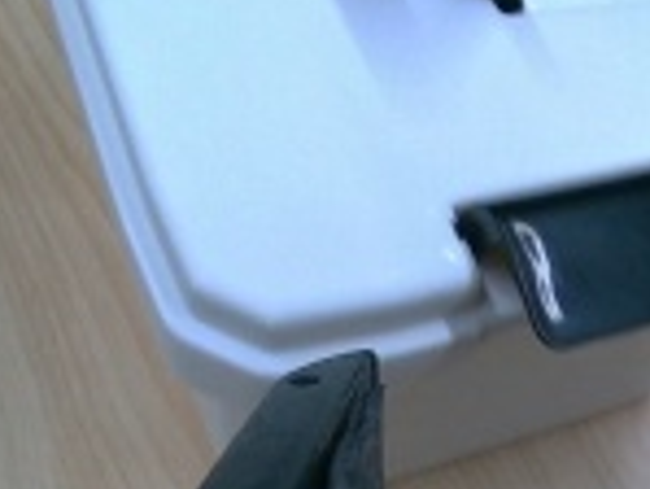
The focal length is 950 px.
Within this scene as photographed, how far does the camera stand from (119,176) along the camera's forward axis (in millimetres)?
193

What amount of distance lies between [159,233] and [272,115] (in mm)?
31

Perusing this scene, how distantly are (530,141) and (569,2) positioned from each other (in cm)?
5.2

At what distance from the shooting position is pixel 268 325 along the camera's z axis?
0.555 feet

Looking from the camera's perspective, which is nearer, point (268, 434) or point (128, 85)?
point (268, 434)

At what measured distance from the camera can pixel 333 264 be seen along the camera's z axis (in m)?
0.173

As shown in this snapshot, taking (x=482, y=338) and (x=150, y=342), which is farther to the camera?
(x=150, y=342)

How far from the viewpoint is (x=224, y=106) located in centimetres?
18.9

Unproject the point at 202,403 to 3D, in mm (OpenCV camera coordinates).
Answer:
(-36, 49, 302)

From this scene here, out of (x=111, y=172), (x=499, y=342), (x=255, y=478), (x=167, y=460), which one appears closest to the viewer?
(x=255, y=478)

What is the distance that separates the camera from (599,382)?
277 mm

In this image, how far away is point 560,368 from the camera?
25.4 cm

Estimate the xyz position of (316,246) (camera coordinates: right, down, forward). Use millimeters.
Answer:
(-1, 1, 175)

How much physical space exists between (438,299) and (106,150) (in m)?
0.070

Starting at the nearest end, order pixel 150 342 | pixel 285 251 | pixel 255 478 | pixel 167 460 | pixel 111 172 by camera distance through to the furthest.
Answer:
pixel 255 478
pixel 285 251
pixel 111 172
pixel 167 460
pixel 150 342

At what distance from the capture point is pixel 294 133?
18.7 centimetres

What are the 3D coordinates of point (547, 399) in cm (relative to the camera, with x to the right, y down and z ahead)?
(6.6, 4.6, 27.4)

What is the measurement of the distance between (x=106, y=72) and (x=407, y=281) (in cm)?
7.0

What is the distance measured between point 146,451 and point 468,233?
0.162 meters

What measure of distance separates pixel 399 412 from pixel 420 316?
0.072m

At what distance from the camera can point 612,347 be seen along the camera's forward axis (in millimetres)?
254

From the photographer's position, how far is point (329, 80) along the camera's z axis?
0.636 feet
